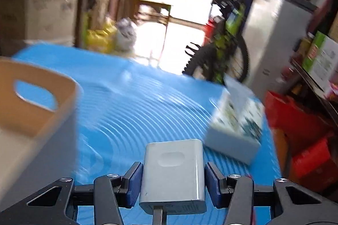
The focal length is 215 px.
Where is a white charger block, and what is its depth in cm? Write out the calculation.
Pixel: (173, 172)
Opposite edges: (142, 179), (203, 176)
Apparent size = √((203 − 142)² + (179 − 176)²) = 61 px
Actual size ≈ 3.5 cm
Depth = focal length × actual size / apparent size = 215 × 3.5 / 61 = 12.3 cm
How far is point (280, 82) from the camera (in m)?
1.163
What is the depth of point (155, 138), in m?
0.343
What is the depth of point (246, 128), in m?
0.323
